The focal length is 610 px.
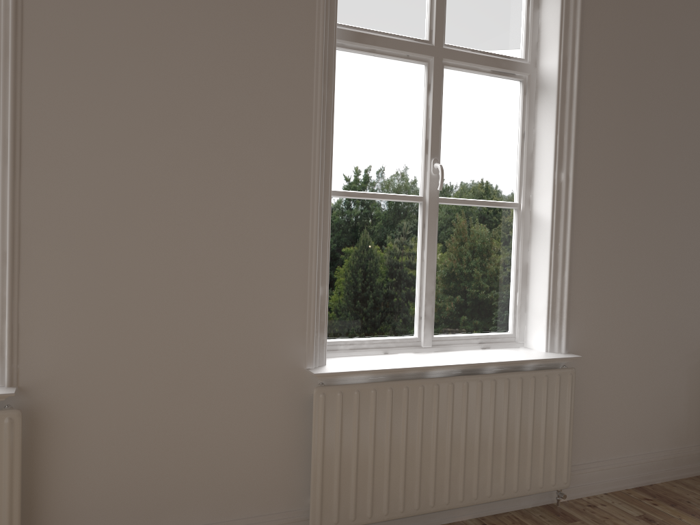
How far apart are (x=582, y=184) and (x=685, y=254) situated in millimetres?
762

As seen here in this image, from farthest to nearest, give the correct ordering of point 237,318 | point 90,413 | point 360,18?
point 360,18, point 237,318, point 90,413

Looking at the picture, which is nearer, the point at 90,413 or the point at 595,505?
the point at 90,413

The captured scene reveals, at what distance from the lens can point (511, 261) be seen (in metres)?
2.83

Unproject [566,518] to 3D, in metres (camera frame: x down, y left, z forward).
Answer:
(1.08, -0.91, 2.55)

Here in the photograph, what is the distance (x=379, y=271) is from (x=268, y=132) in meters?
0.77

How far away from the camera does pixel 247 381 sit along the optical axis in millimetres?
2121

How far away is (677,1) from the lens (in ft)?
9.50

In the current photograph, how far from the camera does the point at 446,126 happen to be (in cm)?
265

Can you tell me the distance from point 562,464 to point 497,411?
45cm

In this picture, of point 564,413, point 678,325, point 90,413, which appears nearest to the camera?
point 90,413

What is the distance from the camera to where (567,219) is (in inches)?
106

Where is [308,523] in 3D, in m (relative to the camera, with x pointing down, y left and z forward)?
(0.96, 0.15, 2.24)

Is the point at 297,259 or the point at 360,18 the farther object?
the point at 360,18

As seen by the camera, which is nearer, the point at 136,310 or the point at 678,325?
the point at 136,310

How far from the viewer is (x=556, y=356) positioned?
2614 mm

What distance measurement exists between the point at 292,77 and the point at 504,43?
1149mm

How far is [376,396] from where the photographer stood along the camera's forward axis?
7.36 feet

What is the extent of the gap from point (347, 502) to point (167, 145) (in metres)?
1.41

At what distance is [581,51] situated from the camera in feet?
8.73

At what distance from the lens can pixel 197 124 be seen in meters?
2.01

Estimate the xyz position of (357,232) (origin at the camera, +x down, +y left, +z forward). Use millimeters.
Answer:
(-125, -30, 2497)

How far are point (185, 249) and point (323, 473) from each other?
3.05 ft
